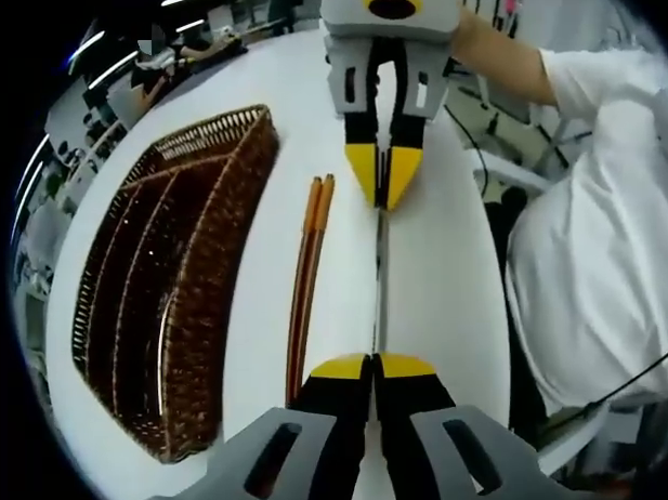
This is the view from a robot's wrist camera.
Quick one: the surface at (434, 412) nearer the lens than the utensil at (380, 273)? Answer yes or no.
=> yes
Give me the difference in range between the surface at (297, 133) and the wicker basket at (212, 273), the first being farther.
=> That's about 0.105 m.
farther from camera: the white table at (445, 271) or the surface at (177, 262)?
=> The surface at (177, 262), I'd say.
